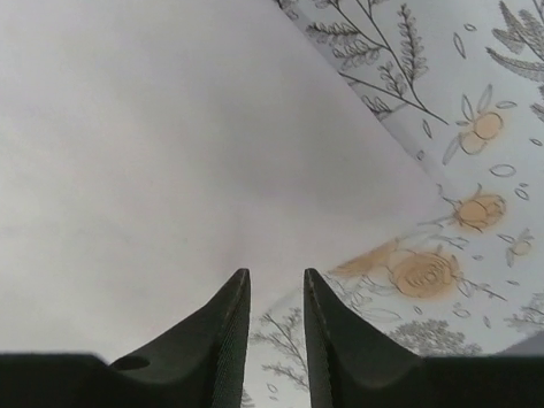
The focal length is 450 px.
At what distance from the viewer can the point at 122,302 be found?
220mm

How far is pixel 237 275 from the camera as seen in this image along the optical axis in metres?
0.138

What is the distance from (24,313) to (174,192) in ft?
0.362

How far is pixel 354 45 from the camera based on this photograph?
15.4cm

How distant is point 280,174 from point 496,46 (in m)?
0.088

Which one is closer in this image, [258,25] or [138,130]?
[258,25]

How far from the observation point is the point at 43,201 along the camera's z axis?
19.0 centimetres

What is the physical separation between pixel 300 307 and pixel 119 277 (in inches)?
3.44

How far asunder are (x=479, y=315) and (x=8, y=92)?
0.226 metres

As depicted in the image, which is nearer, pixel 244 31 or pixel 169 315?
pixel 244 31

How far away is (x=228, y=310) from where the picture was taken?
0.104 meters

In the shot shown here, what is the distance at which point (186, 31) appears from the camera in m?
0.153

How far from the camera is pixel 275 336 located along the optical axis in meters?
0.230

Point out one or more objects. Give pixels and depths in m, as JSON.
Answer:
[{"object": "white cloth", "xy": [84, 146], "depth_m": 0.176}]

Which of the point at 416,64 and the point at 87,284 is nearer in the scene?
the point at 416,64

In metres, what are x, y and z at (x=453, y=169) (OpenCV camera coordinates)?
(0.072, -0.014, 0.177)

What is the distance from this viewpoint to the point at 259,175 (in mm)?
181

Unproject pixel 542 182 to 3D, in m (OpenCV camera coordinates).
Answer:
(0.109, -0.009, 0.179)
